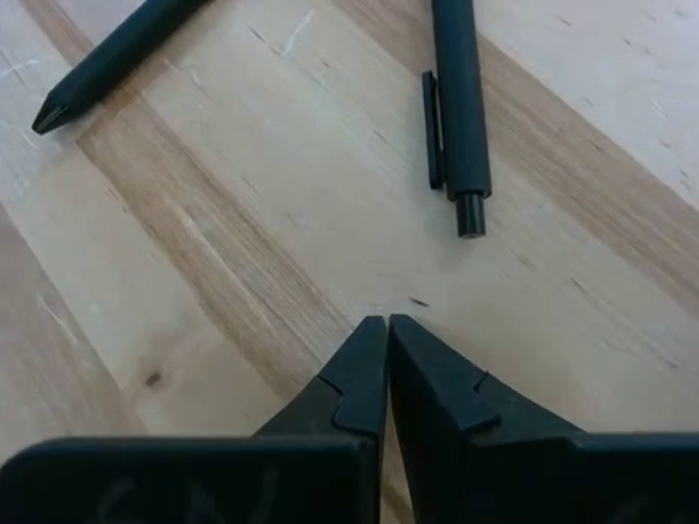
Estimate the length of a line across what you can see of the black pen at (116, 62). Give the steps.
True size ~ 1.1 cm
Opposite edges: (99, 44), (127, 73)
Apparent size = sqrt((127 - 99)**2 + (73 - 44)**2) = 40 px
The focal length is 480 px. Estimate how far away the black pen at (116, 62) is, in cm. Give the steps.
Depth = focal length * true size / apparent size = 480 * 1.1 / 40 = 13.2 cm
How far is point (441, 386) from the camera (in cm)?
7.2
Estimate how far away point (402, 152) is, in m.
0.12
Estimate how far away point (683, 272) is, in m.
0.10
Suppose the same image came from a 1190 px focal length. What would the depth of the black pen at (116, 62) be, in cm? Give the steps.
Depth = focal length * true size / apparent size = 1190 * 1.1 / 40 = 32.7 cm
